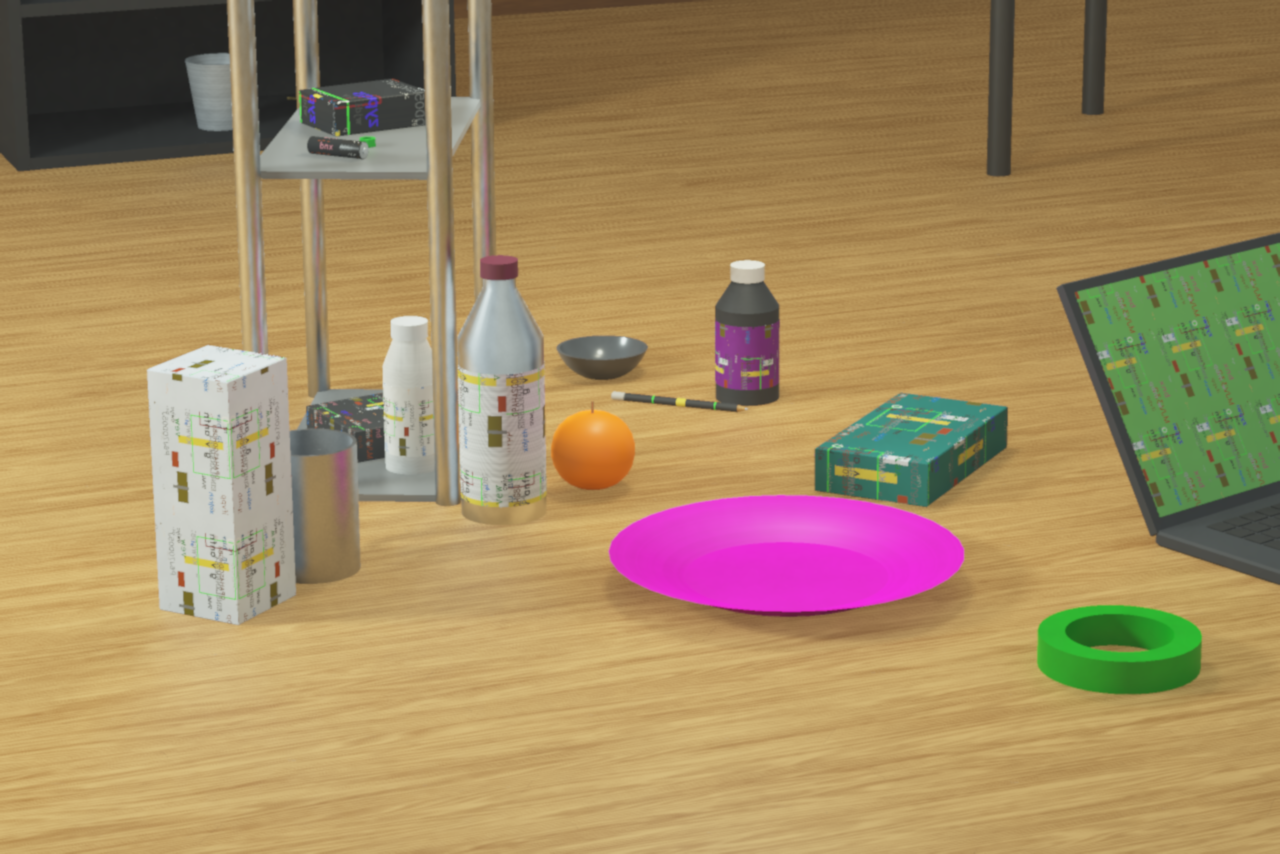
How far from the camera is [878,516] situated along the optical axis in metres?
2.57

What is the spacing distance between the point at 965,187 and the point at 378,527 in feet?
4.35

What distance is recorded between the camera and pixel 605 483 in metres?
2.68

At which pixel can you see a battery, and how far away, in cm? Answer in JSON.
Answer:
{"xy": [337, 147], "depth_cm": 264.5}

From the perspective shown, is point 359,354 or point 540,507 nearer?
point 540,507

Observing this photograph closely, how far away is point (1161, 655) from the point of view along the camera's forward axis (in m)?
2.27

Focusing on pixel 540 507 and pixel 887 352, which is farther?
pixel 887 352

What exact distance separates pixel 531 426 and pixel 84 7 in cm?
145.0

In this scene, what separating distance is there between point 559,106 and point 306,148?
5.098 ft

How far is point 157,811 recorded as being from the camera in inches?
82.03

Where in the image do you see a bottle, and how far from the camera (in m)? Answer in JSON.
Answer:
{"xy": [747, 339], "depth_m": 2.912}

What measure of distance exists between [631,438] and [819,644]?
0.39 metres

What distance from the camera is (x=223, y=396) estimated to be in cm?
235.6

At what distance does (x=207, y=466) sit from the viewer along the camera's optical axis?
93.68 inches

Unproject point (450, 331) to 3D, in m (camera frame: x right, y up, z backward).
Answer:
(-0.150, 0.076, -2.625)

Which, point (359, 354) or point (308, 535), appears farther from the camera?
point (359, 354)

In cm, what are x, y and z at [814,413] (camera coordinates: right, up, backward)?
(15.3, 1.2, -290.7)

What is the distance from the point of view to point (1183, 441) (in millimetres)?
2601

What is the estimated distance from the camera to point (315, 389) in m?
2.96
